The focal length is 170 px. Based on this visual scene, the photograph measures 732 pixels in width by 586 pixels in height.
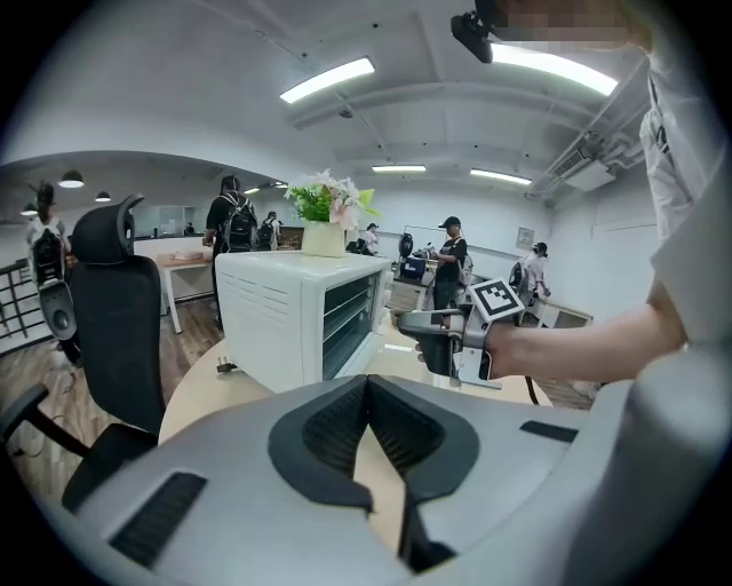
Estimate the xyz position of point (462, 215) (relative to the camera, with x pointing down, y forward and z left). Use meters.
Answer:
(-2.005, 3.958, -2.528)

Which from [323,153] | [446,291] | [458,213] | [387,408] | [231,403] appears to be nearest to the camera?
[387,408]

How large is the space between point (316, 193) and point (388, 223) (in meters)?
4.89

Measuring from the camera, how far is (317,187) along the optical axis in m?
0.30

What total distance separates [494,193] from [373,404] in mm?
5440

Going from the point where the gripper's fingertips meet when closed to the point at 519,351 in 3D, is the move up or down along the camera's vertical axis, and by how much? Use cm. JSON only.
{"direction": "down", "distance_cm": 2.6}

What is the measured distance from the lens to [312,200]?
0.999ft

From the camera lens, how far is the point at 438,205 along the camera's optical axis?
414.1 centimetres

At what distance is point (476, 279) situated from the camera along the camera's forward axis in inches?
157.97

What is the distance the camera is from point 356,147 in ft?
10.95

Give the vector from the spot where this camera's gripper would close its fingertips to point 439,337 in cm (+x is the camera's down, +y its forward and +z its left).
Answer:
(1.8, 14.8, -11.0)

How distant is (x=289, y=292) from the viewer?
212 mm

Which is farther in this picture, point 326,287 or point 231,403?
point 231,403

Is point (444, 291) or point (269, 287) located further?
point (444, 291)

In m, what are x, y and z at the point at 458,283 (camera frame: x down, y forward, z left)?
(-0.116, 2.052, -1.177)

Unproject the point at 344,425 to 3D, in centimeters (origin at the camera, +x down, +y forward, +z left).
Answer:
(7.3, 8.1, 1.1)

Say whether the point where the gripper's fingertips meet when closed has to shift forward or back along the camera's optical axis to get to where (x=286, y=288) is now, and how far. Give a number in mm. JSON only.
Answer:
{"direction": "forward", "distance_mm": 102}

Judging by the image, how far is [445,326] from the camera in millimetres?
246

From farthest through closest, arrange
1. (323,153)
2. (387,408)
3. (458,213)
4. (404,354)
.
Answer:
(458,213), (323,153), (404,354), (387,408)

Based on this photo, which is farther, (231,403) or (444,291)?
(444,291)

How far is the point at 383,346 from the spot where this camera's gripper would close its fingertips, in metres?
0.47

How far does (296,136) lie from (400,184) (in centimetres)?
294.3

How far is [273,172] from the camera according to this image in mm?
2685

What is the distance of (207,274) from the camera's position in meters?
2.30

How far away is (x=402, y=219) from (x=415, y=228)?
47.6 centimetres

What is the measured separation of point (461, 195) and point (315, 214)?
16.426 feet

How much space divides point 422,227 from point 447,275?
284.6 cm
